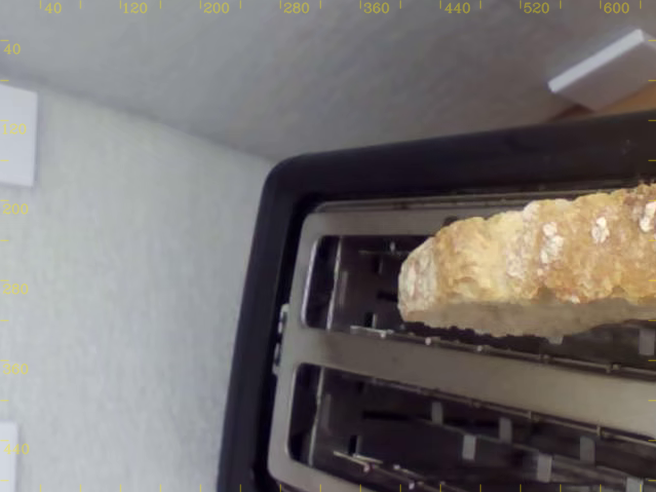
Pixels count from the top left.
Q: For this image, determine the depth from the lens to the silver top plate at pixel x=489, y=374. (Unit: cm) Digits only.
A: 36.3
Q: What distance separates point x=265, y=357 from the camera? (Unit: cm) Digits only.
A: 48.7
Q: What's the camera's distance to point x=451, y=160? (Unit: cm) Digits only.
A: 41.6
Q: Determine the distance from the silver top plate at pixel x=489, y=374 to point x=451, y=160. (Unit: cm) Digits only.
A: 12.0
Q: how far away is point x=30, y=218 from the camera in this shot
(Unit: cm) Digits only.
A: 53.5
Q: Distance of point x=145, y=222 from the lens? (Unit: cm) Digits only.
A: 59.9
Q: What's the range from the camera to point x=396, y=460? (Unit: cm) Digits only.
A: 48.0
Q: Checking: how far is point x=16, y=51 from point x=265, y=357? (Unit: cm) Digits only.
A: 29.6
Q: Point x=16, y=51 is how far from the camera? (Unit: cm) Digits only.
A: 54.9
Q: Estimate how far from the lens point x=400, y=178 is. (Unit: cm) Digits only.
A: 44.3
